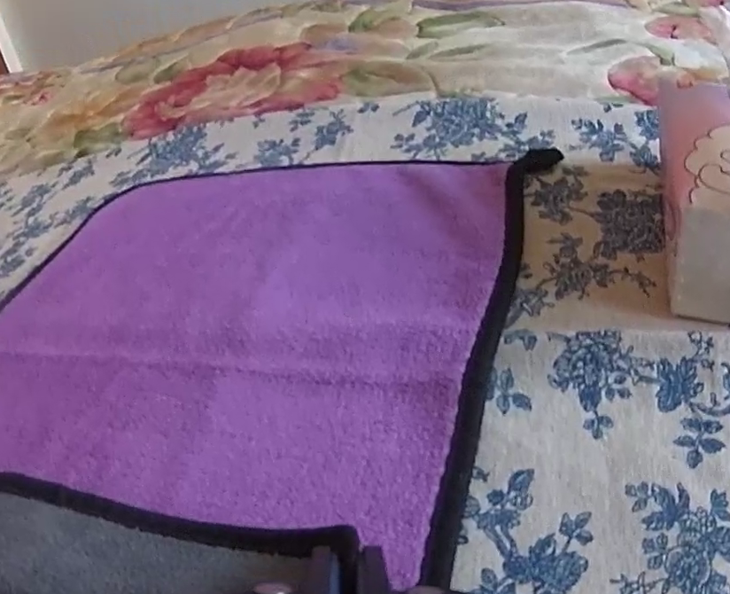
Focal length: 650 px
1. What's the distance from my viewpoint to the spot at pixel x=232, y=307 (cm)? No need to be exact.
approx. 30 centimeters
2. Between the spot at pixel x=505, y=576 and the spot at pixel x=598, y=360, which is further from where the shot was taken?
the spot at pixel x=598, y=360
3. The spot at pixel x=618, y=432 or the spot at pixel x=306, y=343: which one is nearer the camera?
the spot at pixel x=618, y=432
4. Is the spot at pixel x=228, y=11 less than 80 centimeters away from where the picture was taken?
no
